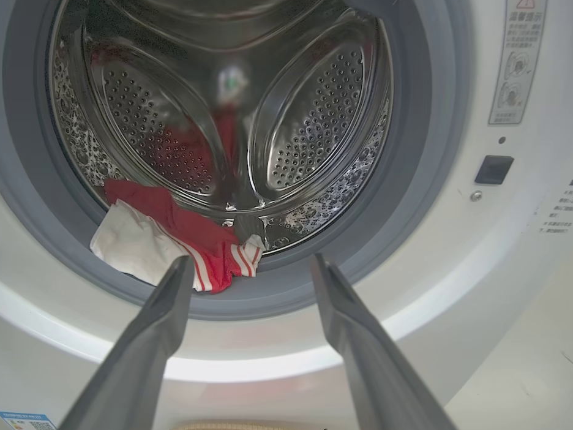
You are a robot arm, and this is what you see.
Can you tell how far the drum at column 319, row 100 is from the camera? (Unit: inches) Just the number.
20.4
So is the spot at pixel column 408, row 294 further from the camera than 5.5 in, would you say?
Yes
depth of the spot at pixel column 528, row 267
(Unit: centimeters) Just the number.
27.9
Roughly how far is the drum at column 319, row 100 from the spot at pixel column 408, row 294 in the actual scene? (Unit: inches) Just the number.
13.9
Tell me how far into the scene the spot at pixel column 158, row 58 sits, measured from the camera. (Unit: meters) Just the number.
0.447
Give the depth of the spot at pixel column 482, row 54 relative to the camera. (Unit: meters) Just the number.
0.195
